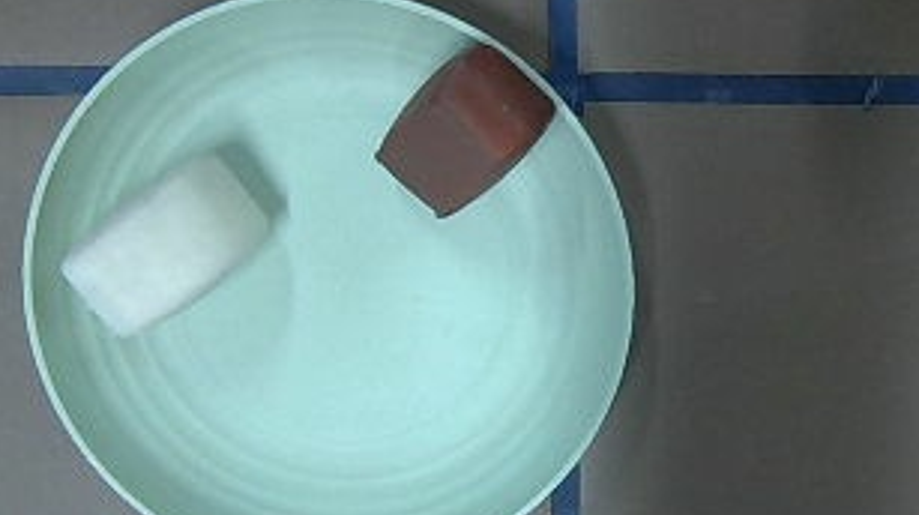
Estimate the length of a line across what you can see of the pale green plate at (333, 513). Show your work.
Actual size: about 19.7 cm
Opposite edges: (22, 285), (633, 285)
Apparent size = 633 - 22 = 611 px
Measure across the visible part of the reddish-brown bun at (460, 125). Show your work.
Actual size: about 3.9 cm
Opposite edges: (422, 86), (508, 173)
Apparent size = sqrt((508 - 422)^2 + (173 - 86)^2) = 122 px
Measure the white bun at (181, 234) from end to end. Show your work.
Actual size: about 5.9 cm
Opposite edges: (93, 307), (241, 185)
Apparent size = sqrt((241 - 93)^2 + (307 - 185)^2) = 192 px
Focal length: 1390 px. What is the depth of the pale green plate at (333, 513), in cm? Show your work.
Depth = focal length * actual size / apparent size = 1390 * 19.7 / 611 = 44.8 cm
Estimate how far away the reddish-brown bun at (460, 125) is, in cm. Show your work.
Depth = focal length * actual size / apparent size = 1390 * 3.9 / 122 = 44.4 cm
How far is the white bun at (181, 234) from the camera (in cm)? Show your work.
Depth = focal length * actual size / apparent size = 1390 * 5.9 / 192 = 42.7 cm
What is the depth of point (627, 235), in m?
0.48
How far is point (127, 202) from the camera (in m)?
0.46
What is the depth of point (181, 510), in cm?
47.0
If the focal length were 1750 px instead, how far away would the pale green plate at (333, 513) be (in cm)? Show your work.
Depth = focal length * actual size / apparent size = 1750 * 19.7 / 611 = 56.4 cm
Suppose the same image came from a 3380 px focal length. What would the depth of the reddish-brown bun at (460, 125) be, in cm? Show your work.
Depth = focal length * actual size / apparent size = 3380 * 3.9 / 122 = 108.0 cm
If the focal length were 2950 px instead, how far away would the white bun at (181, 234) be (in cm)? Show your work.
Depth = focal length * actual size / apparent size = 2950 * 5.9 / 192 = 90.7 cm
